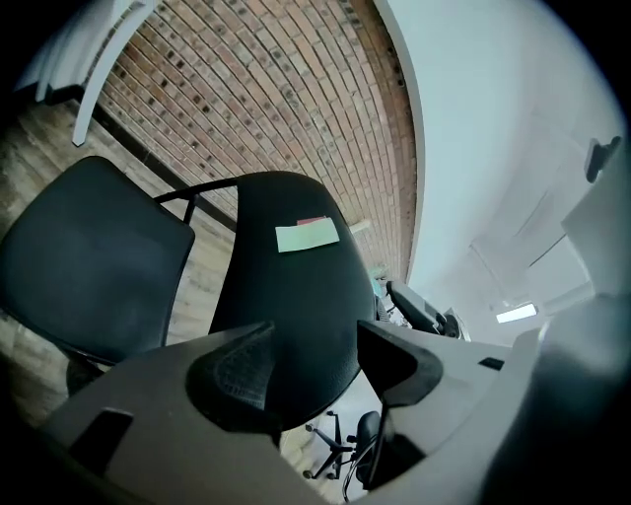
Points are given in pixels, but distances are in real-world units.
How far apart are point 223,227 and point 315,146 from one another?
79.5cm

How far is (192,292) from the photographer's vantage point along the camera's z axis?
1.935ft

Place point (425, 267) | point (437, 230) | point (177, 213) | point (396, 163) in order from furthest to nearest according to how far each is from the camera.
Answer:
1. point (425, 267)
2. point (437, 230)
3. point (396, 163)
4. point (177, 213)

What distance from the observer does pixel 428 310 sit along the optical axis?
0.148 m

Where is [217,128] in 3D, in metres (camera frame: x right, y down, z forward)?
(-0.465, -0.583, 0.520)

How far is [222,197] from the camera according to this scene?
813 mm

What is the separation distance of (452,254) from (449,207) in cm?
164.0

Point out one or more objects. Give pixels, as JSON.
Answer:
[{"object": "backrest", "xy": [295, 297]}]

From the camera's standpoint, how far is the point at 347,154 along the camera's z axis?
2.522ft

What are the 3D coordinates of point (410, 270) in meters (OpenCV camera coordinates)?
(1.574, 0.337, 2.194)

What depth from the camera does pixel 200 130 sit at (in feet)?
1.635

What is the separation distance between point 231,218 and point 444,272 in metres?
4.220

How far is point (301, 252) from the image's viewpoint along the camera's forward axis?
0.171 meters

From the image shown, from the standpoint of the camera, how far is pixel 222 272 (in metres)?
0.803

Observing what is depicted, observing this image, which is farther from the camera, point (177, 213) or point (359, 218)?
point (359, 218)

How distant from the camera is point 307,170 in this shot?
0.808 m

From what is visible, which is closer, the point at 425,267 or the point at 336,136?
the point at 336,136

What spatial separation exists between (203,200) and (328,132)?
0.831m
